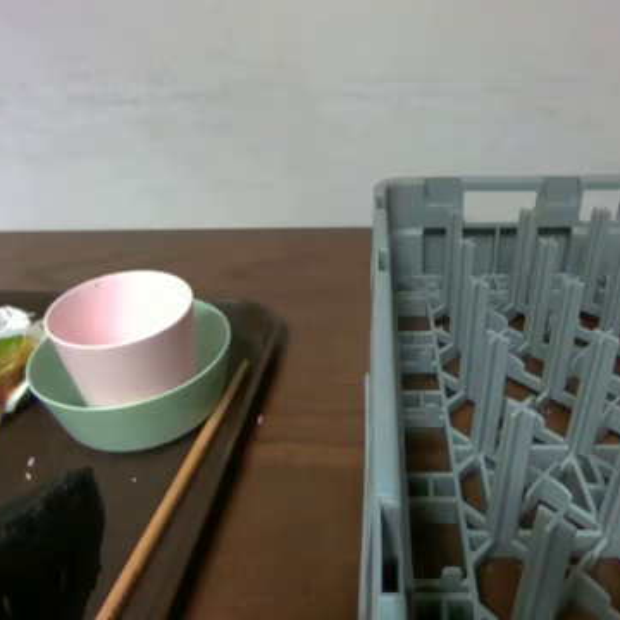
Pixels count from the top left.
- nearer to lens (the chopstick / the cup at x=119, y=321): The chopstick.
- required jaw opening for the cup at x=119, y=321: 0.07 meters.
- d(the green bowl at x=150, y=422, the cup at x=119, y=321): 0.06 meters.
